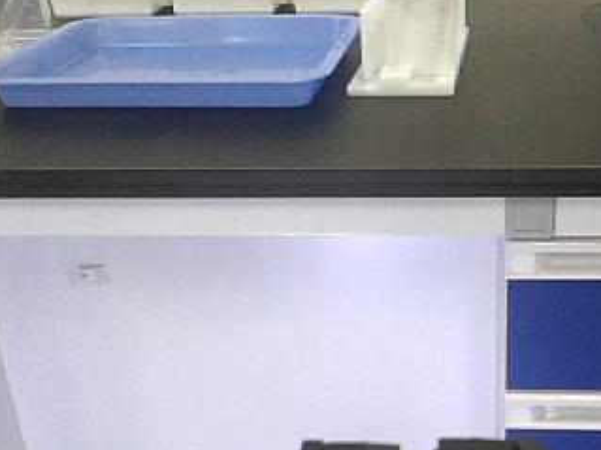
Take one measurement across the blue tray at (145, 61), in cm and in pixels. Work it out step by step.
True size ≈ 32.5 cm
Opposite edges: (2, 61), (338, 61)
Size in the image = 338 − 2 = 336 px
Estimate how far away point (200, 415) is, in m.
1.266
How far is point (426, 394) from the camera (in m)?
1.224
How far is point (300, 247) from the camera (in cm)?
115.4
